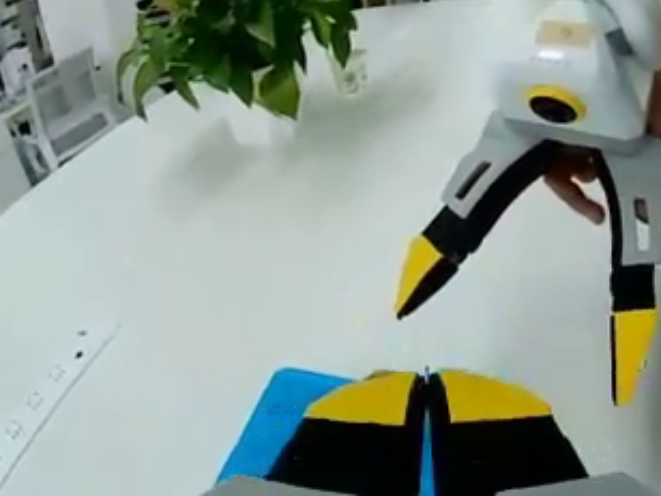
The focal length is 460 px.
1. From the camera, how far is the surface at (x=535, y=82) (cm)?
16.6 centimeters
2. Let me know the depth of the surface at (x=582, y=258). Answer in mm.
357 millimeters
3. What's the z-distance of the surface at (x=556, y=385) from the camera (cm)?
27.7 centimeters
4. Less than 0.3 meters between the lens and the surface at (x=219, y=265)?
no
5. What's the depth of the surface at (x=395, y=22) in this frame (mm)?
1317 millimeters
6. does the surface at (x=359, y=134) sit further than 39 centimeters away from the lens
yes
